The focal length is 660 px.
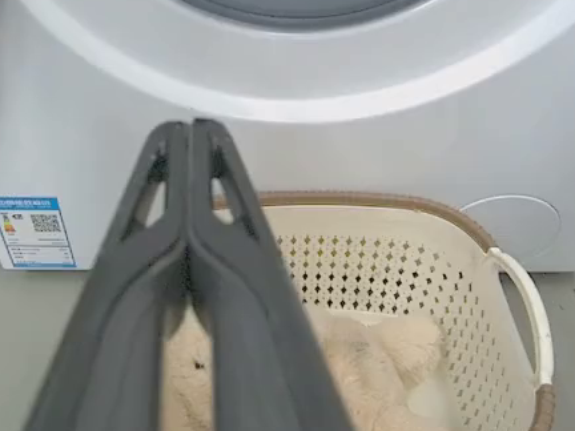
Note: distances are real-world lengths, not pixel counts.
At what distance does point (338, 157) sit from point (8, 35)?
0.951 feet

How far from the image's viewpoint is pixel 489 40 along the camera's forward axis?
50.6 cm

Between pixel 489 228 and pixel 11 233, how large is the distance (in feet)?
1.517

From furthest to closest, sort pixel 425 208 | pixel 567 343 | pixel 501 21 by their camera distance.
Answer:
pixel 567 343, pixel 425 208, pixel 501 21

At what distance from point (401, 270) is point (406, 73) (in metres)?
0.200

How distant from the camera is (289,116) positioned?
0.537 m

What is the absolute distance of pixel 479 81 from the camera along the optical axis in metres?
0.515

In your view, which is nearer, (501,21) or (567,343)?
(501,21)

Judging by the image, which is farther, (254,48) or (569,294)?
(569,294)

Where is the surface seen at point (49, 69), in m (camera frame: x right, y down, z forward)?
(-0.188, -0.113, 0.486)

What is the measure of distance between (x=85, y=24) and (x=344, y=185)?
26.5cm

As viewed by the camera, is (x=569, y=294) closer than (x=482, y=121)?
No

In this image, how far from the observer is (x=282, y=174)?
1.905 ft

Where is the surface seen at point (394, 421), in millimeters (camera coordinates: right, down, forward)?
(76, 149, 521)

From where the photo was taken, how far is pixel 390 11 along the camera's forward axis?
48.6cm

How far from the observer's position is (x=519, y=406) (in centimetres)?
50.6

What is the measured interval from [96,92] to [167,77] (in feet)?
0.192

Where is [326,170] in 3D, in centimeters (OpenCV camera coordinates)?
(3.2, -3.9, 58.0)

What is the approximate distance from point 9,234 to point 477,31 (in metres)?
0.470

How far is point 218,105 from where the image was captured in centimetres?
52.7

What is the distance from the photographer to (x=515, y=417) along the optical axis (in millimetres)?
505

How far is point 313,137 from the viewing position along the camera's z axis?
550 mm

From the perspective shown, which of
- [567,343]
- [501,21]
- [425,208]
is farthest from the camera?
[567,343]
